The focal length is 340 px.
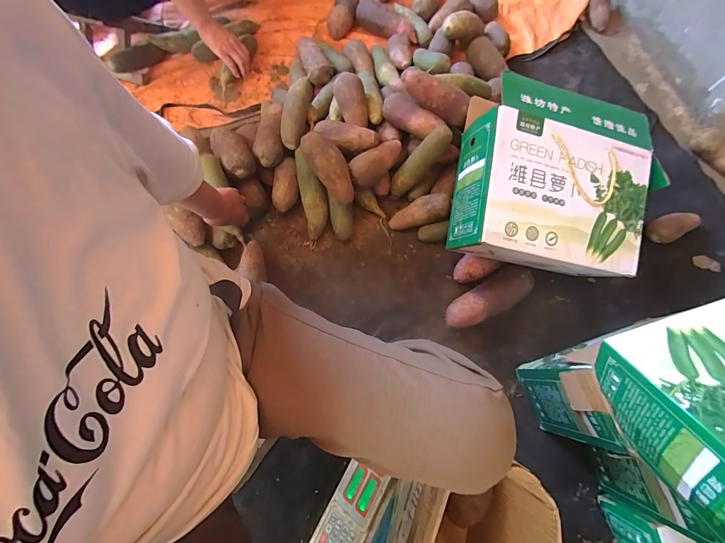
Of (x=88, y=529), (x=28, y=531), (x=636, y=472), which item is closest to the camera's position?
(x=28, y=531)

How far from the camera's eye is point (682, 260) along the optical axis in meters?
0.82

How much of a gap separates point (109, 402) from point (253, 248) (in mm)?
584

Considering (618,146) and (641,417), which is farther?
(618,146)

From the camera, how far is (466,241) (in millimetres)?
653

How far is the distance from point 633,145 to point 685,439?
554mm

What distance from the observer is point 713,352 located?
426mm

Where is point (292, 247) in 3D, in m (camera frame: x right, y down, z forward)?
(-0.171, -0.057, 0.826)

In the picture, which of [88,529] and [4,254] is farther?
[88,529]

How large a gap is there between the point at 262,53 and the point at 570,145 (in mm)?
847

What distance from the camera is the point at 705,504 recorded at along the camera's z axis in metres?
0.37

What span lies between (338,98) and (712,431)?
32.62 inches

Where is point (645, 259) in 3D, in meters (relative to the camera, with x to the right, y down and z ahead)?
(0.687, -0.030, 0.825)

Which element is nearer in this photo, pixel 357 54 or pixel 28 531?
pixel 28 531

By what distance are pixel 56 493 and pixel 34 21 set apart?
0.26 m

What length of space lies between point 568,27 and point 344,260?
1.00 metres

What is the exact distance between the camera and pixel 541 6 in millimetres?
1080

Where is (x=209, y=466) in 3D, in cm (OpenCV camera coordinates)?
(-14.7, 18.8, 32.7)

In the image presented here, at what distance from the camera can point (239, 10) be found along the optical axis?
98.0 cm

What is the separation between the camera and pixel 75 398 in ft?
0.67

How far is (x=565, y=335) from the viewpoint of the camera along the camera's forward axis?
2.566 ft

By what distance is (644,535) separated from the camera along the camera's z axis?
575 mm

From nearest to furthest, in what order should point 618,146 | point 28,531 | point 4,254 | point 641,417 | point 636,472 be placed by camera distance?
point 4,254 → point 28,531 → point 641,417 → point 636,472 → point 618,146
